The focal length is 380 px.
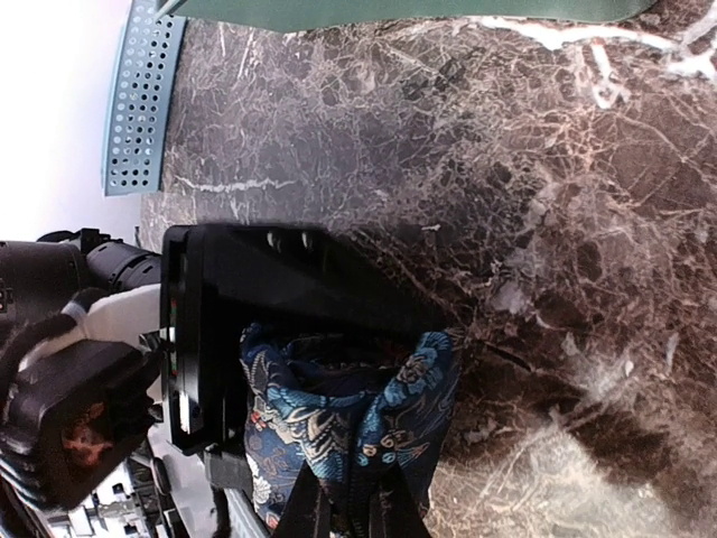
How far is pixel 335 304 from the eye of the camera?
0.375 ft

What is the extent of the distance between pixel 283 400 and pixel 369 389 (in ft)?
0.08

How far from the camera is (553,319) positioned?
10.2 centimetres

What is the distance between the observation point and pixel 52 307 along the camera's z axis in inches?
5.31

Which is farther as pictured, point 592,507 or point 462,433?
point 462,433

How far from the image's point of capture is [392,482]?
0.234 feet

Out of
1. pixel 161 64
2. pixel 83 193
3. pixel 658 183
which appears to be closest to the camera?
pixel 658 183

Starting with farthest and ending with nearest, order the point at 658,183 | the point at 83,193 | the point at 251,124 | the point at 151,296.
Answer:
the point at 83,193 > the point at 251,124 > the point at 151,296 > the point at 658,183

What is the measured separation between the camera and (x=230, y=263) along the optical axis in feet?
0.38

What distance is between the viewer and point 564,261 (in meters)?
0.10

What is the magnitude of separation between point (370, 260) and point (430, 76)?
0.261 ft

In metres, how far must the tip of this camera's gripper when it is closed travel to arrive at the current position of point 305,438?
0.03

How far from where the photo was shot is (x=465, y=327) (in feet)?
0.42

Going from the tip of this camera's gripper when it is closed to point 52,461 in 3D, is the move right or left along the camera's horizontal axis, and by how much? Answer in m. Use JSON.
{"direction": "left", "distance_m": 0.072}

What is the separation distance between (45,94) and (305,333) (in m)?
0.71

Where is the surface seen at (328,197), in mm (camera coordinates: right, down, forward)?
(-9, -35, 184)

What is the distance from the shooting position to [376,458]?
0.07 m

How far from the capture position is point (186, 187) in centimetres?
38.0

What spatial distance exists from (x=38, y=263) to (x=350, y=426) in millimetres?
155

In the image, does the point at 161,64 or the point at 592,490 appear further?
the point at 161,64

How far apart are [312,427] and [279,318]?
52mm

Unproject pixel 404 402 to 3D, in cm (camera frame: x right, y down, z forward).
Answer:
(1.2, 2.8, 7.7)

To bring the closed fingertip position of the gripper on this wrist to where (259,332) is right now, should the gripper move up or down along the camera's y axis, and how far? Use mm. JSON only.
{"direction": "up", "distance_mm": 32}

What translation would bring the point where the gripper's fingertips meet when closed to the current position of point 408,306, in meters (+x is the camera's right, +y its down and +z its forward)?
(0.019, -0.040, 0.031)

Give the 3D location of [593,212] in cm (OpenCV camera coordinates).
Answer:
(6.8, -1.6, 9.1)

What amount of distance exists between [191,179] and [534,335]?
0.36m

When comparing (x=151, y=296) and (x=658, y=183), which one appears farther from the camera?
(x=151, y=296)
